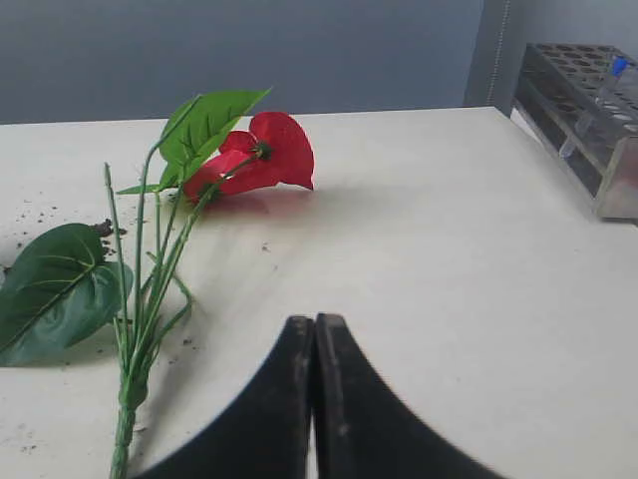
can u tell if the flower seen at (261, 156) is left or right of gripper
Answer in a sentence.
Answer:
With respect to the fingers, the flower seen at (261, 156) is located on the left.
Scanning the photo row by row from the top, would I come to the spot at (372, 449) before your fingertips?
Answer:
No.
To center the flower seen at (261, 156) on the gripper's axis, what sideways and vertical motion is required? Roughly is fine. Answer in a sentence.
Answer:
To line the gripper up with the flower seen at (261, 156) in its own frame, it should move 0.05 meters to the left and 0.04 meters down.
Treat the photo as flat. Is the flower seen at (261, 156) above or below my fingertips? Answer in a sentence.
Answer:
The flower seen at (261, 156) appears above the fingertips in the photo.
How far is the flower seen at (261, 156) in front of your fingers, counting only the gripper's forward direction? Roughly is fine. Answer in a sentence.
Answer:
Projected onto the approach axis, the distance from the fingertips to the flower seen at (261, 156) comes to 0.36 meters.
